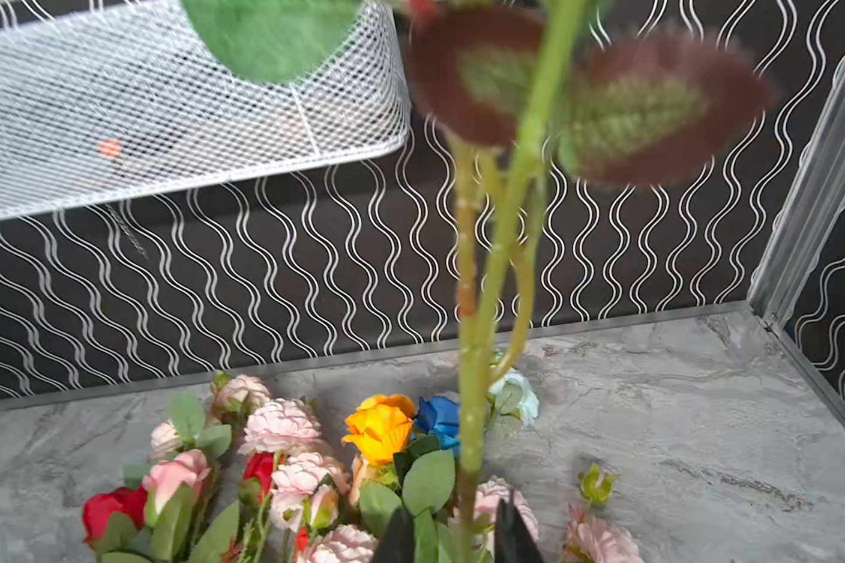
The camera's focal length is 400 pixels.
Input: Report the distance the red bloom at (124, 501) lies ahead of the fingertips along the gripper's heading. Report lengths in mm. Reply in plain English.
Output: 196 millimeters forward.
Input: Does the red bloom at (124, 501) lie on the left-hand or right-hand side of the gripper? Reply in plain English.
Output: The answer is left.
